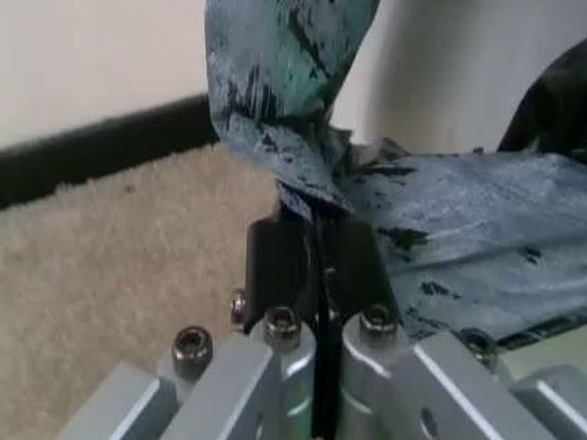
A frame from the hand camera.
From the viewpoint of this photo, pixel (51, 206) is 46.3 centimetres away.
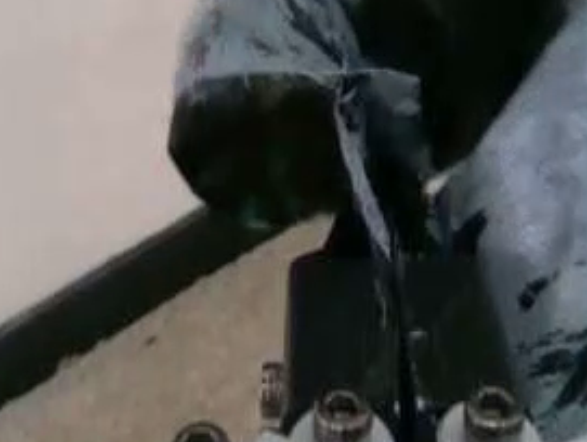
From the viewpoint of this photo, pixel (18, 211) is 55.7 centimetres away.
